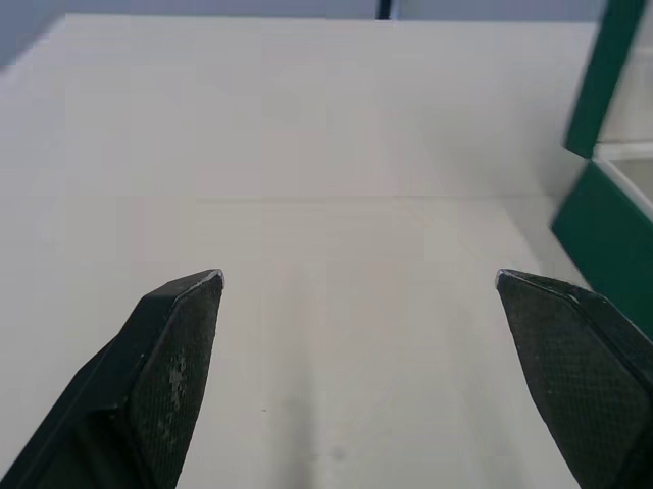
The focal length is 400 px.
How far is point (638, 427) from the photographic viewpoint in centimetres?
5.9

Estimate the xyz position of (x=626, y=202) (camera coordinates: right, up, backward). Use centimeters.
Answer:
(17.0, 2.4, -22.5)

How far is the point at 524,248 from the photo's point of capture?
0.274m

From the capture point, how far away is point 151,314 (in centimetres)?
6.9

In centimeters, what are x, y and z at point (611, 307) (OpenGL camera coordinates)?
(5.1, -1.1, -7.1)

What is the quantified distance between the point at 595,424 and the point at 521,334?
0.026 meters

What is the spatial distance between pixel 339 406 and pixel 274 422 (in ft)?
0.104

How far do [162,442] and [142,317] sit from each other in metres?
0.020

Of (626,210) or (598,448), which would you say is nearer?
(598,448)

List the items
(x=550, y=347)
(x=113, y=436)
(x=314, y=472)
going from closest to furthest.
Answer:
(x=113, y=436) < (x=550, y=347) < (x=314, y=472)

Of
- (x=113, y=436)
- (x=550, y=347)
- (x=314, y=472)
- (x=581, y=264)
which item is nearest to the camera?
(x=113, y=436)

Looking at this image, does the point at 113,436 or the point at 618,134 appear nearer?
the point at 113,436

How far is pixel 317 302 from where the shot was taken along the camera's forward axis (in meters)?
0.240

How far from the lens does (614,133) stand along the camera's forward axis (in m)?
0.254

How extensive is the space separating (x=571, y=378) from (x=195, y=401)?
0.230 feet

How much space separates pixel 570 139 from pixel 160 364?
0.278 m

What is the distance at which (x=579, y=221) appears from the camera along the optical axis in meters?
0.255

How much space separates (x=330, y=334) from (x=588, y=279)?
163 millimetres

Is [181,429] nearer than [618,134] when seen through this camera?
Yes

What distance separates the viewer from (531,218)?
0.292 m

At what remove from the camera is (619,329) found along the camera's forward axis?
6.6 centimetres

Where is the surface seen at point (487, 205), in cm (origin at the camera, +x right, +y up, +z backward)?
(12.1, 2.9, -30.1)

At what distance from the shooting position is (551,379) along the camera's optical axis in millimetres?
78
